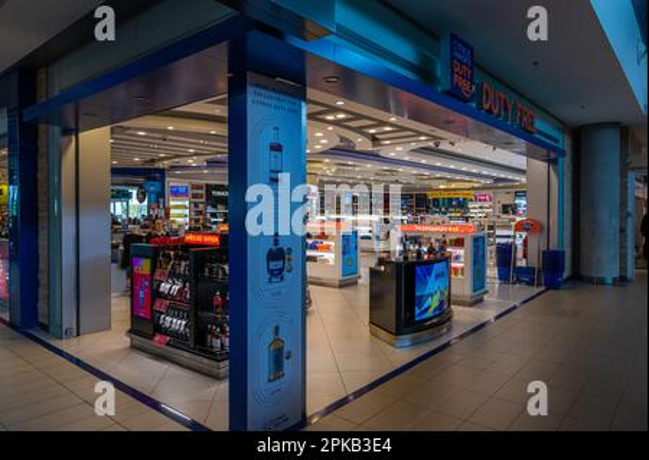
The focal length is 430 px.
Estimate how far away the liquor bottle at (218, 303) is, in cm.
438.7
